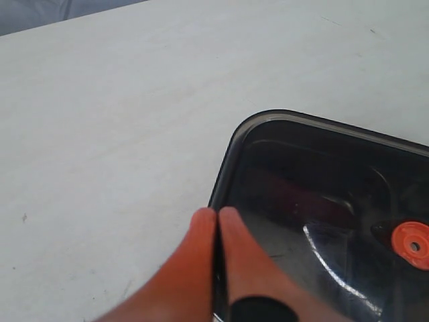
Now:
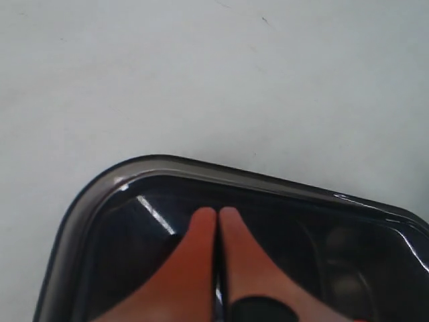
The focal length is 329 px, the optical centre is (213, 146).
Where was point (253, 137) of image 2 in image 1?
[355, 123]
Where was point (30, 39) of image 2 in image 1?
[201, 60]
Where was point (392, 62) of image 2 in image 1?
out of view
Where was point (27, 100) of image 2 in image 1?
[200, 95]
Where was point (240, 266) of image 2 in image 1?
on the gripper
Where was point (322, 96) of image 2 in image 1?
out of view
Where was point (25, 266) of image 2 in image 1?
[199, 183]
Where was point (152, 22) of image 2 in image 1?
[279, 42]
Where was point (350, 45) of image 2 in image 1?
out of view
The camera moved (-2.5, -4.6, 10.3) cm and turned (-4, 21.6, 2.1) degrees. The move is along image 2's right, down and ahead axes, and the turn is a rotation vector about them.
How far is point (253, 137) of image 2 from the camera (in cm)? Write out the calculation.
Same point in image 1: (355, 123)
Lens distortion: small
Corrected for the turn = (355, 123) rotated by (4, -21.6, -2.1) degrees = (222, 100)
Shift in y = 100 - 137 = -37 px
Pixels from centre = 100 - 146 = -46 px
Depth = (focal length × move down - pixels from centre × move ahead) / shift = (329 × (-4.6) - (-46) × 10.3) / (-37) = (-1513.4 - (-473.8)) / (-37) = -1039.6 / (-37) = 28.1 cm
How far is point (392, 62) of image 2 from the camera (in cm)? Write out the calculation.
Same point in image 1: out of view, so can't triangulate
Depth by eye ≈ 44.3 cm
